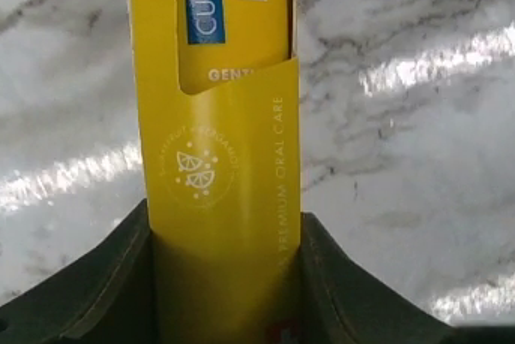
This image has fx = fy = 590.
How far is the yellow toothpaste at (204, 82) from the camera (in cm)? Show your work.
Real span: about 3.2 cm
Opposite edges: (137, 85), (298, 80)
Apparent span = sqrt((298 - 137)^2 + (85 - 80)^2) = 161 px
Distance from the camera = focal length * real span / apparent span = 590 * 3.2 / 161 = 11.7 cm
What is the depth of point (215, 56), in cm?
12.0
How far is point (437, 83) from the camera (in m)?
0.218
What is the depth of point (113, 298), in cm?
9.0
